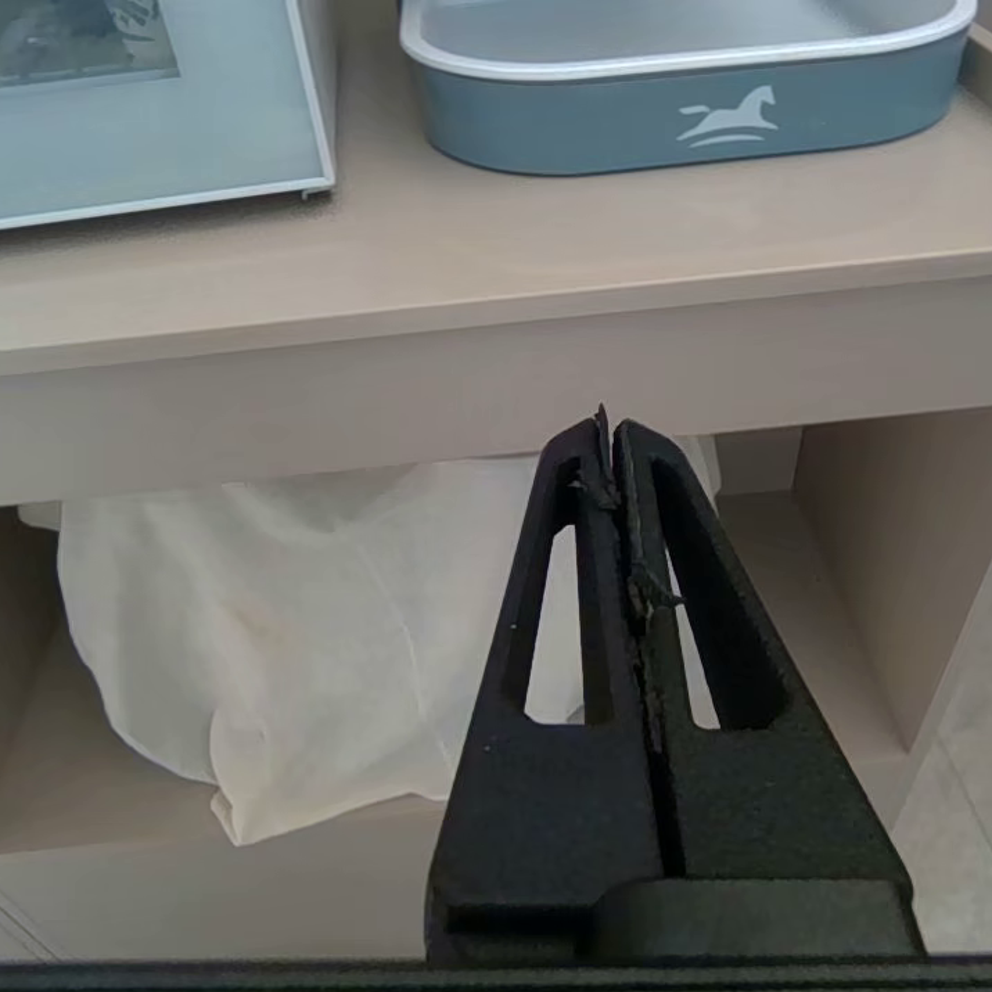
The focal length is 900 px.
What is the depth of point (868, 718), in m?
0.79
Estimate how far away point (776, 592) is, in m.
0.90
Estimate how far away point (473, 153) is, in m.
0.52
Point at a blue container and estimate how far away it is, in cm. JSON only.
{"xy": [571, 85], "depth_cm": 47.4}
